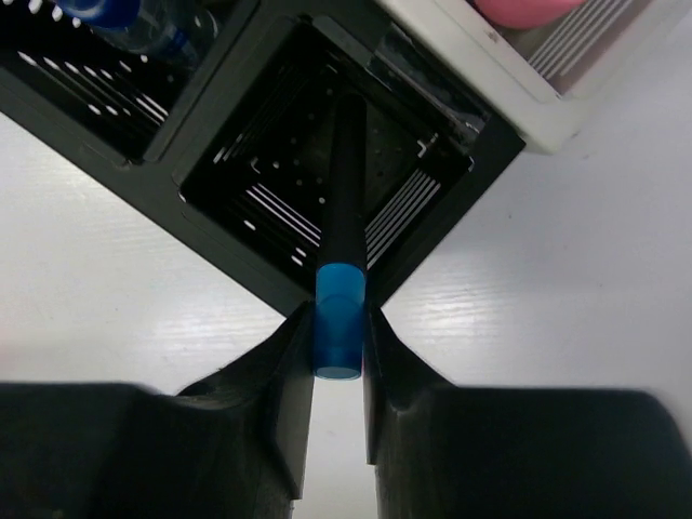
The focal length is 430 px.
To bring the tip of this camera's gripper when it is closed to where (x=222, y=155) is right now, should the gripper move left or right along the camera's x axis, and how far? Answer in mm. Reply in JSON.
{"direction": "left", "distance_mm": 45}

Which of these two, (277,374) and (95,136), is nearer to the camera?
(277,374)

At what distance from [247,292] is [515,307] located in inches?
7.56

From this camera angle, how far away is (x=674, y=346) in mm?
310

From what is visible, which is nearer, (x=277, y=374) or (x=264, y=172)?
(x=277, y=374)

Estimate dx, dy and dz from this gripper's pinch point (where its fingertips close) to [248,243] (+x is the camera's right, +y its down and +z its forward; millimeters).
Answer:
(-34, -24, 8)

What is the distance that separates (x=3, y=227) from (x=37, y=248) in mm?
25

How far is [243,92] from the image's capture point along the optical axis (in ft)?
0.461

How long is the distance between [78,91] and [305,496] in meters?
0.170

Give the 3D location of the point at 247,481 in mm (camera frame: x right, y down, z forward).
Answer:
(-12, 24, 45)

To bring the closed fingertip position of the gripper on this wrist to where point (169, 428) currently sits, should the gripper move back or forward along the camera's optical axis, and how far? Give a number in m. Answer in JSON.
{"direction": "back", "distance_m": 0.116}

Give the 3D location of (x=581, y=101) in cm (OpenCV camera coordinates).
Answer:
(7.5, -5.1, 13.9)

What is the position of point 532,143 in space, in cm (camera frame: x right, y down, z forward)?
(6.1, -3.9, 14.6)

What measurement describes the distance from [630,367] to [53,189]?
43.2cm

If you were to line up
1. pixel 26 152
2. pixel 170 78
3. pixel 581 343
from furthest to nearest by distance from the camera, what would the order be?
pixel 581 343, pixel 26 152, pixel 170 78

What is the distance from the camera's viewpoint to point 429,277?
0.297 metres

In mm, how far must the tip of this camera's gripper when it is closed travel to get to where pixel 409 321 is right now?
167

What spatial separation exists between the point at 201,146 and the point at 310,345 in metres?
0.086

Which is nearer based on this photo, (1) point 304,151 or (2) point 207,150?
(2) point 207,150

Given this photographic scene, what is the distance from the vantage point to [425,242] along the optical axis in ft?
0.511

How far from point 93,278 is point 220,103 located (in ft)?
0.738

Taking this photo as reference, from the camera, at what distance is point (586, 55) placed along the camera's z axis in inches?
5.50

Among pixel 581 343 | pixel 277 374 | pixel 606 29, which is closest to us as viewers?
pixel 277 374

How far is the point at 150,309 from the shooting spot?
308 mm

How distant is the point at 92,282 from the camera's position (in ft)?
0.993

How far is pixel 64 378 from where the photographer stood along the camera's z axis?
0.328 metres

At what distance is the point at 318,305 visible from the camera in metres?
0.130
